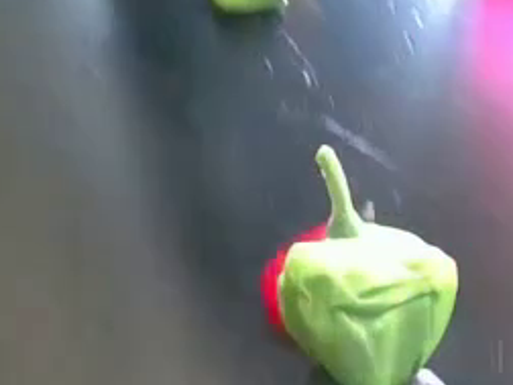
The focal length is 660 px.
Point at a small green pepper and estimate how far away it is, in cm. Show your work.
Pixel: (365, 304)
Edge pixels: (279, 288), (440, 336)
Apparent span = √((440 - 279)² + (336 - 288)²) = 168 px
True span ≈ 2.7 cm
Distance = focal length × true span / apparent span = 660 × 2.7 / 168 = 10.6 cm
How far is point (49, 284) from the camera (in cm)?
23.7
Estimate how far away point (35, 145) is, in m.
0.274
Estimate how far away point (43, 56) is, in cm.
30.5
